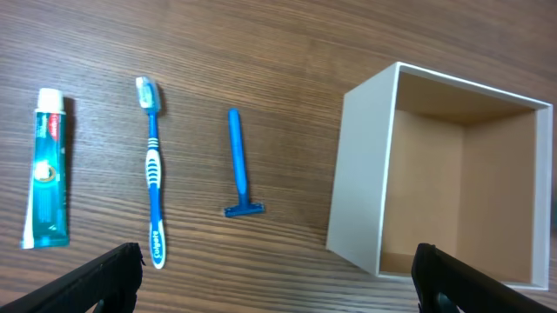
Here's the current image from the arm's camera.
<question>To close the sideways distance to the toothpaste tube near 45,229, should the arm shift left or right as seen by the wrist camera? Answer in JSON.</question>
<answer>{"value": "left"}</answer>
<question>Rejecting the object shown higher in the frame, which of the blue-and-white toothbrush near 145,85 or the toothpaste tube near 45,229 would be chosen? Answer in JSON.</question>
<answer>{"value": "the toothpaste tube"}</answer>
<question>If a banner gradually covered the image from the top down, which of the blue-and-white toothbrush near 145,85 or the toothpaste tube near 45,229 would be hidden first? Answer in JSON.</question>
<answer>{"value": "the blue-and-white toothbrush"}</answer>
<question>For an arm entering from the left edge of the camera's view, which of the toothpaste tube near 45,229 or the blue-and-white toothbrush near 145,85 is first in line? Answer in JSON.</question>
<answer>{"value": "the toothpaste tube"}</answer>
<question>After spinning the image half a turn, is the box near 444,172 on the right-hand side? Answer in JSON.</question>
<answer>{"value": "no"}</answer>
